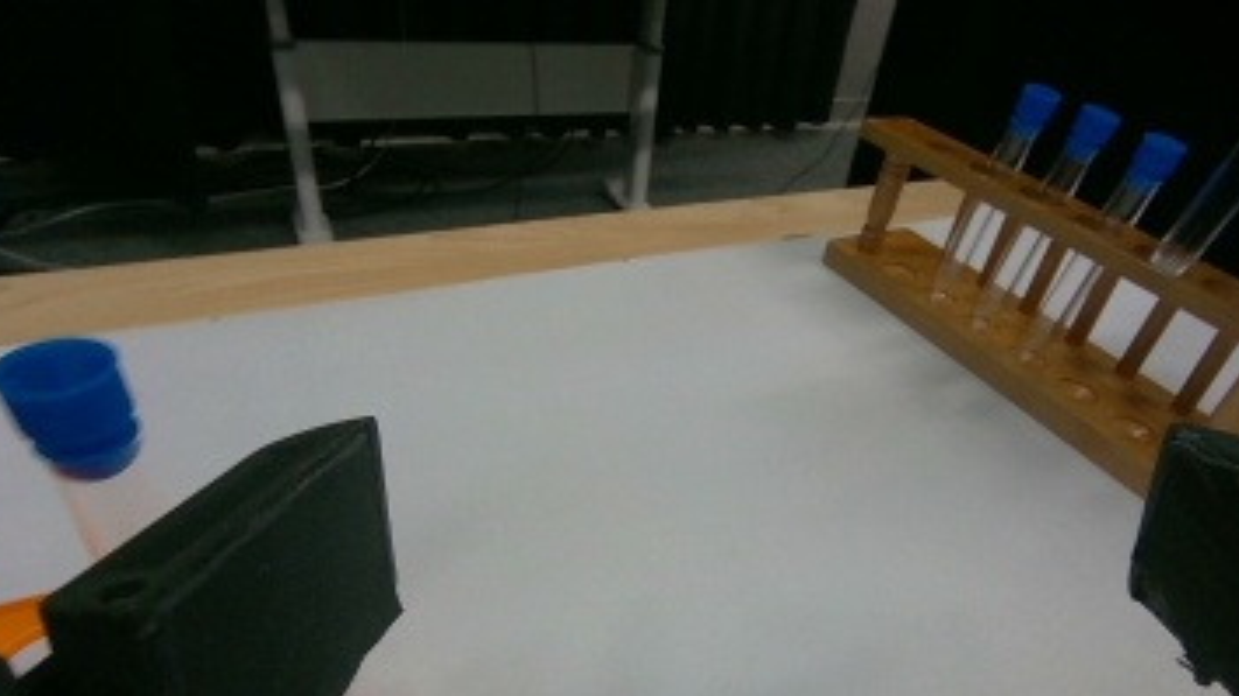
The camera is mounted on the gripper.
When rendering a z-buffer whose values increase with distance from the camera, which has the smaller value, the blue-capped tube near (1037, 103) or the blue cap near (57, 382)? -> the blue cap
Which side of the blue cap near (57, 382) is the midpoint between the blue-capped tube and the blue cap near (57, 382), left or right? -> right
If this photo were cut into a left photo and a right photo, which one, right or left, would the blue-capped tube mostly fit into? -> right
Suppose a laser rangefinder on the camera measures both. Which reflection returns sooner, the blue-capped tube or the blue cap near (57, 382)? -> the blue cap
